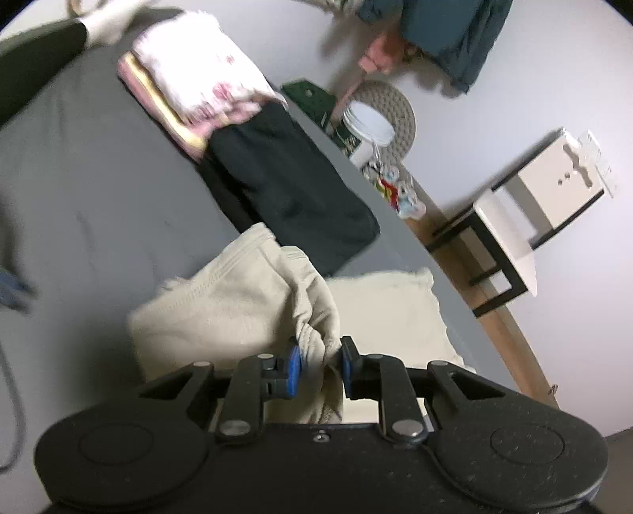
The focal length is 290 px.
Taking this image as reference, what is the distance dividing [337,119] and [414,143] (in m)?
0.44

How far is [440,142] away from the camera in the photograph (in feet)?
4.34

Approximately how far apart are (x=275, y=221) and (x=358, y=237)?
0.304 ft

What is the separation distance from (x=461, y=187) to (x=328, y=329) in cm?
150.2

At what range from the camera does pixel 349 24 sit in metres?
1.01

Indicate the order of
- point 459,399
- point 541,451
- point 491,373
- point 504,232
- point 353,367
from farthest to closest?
1. point 504,232
2. point 491,373
3. point 353,367
4. point 459,399
5. point 541,451

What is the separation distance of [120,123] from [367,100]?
1479 millimetres

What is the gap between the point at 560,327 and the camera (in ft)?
4.13

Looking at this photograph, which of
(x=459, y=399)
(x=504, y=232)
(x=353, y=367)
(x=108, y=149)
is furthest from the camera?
(x=504, y=232)

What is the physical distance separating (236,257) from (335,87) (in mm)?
1657

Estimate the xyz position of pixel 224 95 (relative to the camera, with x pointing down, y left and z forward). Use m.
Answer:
(-0.198, 0.110, 0.273)

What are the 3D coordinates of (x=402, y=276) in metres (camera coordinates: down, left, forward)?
(0.004, -0.100, 0.355)

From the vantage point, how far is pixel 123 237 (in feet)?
0.73

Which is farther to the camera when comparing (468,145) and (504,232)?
(468,145)

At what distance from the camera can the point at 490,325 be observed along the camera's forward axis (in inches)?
55.49

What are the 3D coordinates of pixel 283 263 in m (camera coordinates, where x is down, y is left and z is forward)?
(-0.005, 0.020, 0.151)

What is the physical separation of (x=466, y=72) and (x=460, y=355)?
1.24 m

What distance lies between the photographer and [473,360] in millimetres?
399

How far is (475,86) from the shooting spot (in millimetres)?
1054

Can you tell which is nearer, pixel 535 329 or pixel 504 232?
pixel 504 232

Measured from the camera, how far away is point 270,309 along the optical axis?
14.6 centimetres

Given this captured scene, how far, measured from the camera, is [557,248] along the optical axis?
1134 mm

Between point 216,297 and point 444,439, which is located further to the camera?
point 216,297
